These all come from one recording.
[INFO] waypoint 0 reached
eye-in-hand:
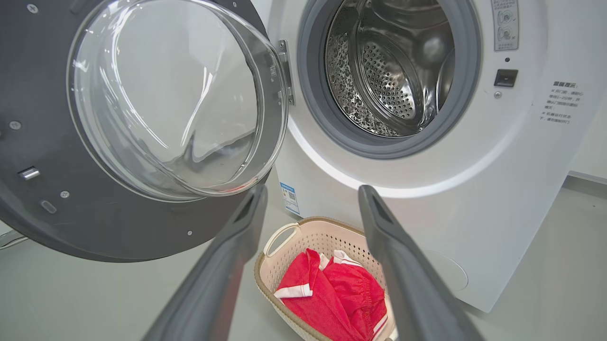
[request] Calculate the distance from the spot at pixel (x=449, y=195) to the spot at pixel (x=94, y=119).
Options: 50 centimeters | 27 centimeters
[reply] 50 centimeters
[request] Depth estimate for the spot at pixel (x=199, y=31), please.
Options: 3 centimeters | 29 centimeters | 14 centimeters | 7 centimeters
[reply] 29 centimeters
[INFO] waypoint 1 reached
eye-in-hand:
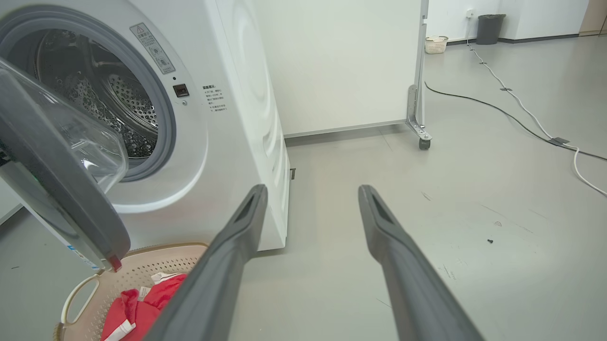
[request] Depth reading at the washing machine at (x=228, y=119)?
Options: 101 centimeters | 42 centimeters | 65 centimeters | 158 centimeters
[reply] 42 centimeters
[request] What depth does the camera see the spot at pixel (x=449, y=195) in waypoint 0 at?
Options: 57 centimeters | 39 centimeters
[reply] 39 centimeters
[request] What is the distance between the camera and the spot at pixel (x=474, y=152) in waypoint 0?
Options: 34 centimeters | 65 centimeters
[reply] 34 centimeters
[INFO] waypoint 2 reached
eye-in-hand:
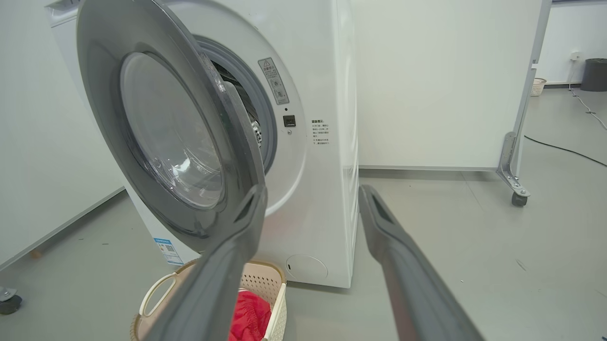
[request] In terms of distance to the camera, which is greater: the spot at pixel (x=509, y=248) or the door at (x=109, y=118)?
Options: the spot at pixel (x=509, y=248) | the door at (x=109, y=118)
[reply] the spot at pixel (x=509, y=248)
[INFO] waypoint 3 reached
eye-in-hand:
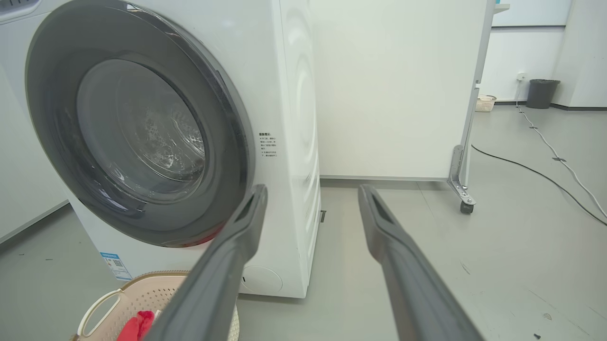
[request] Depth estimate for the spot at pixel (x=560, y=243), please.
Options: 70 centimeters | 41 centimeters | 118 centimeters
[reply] 70 centimeters
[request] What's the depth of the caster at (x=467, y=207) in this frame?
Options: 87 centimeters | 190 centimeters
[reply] 87 centimeters
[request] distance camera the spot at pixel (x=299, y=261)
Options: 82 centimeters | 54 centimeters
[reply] 54 centimeters
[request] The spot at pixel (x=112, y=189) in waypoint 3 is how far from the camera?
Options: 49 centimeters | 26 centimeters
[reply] 49 centimeters
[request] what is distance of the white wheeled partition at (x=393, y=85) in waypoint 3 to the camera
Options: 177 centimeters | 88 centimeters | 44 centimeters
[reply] 88 centimeters
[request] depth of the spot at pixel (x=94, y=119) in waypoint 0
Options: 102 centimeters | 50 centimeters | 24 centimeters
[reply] 24 centimeters
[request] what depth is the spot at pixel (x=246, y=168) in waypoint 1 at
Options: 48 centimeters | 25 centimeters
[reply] 48 centimeters
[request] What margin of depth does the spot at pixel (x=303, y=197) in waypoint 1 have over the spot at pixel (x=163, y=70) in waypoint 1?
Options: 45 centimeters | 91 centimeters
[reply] 45 centimeters
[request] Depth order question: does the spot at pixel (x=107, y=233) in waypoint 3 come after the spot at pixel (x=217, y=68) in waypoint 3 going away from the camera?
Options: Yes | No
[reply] Yes
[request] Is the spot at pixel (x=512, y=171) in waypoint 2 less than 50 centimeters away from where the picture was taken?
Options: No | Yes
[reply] No
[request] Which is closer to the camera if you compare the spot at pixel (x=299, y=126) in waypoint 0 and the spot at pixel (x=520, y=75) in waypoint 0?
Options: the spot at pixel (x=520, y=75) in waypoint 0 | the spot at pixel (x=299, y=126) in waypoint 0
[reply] the spot at pixel (x=520, y=75) in waypoint 0
